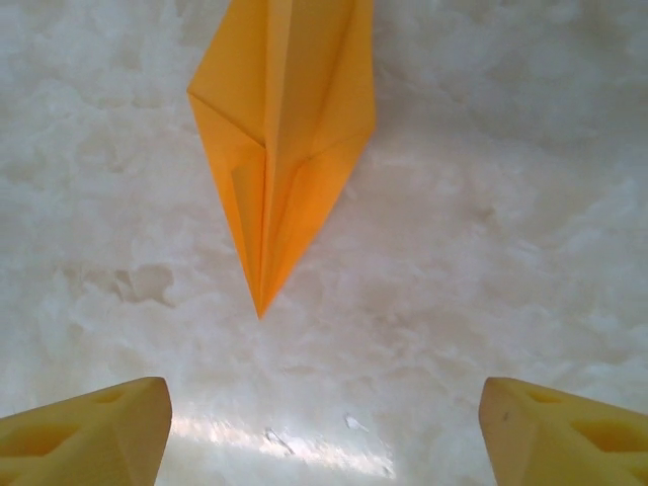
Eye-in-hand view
Prompt: Find the distance between the paper plane at <284, 152> and the camera.
Response: 8.7 in

Prompt: Say how far the paper plane at <284, 152> is from pixel <200, 261>.
Response: 3.6 in

Prompt: please estimate depth for pixel <308, 278>
Response: 9.9 in

Prompt: Tell me the distance between the camera and pixel <479, 316>.
Response: 9.6 in

Prompt: Pixel <128, 451> and pixel <200, 261>: which of them is farther from the lens?
Response: pixel <200, 261>

Prompt: Out of pixel <426, 281> and pixel <74, 427>, which is closer in?
Response: pixel <74, 427>

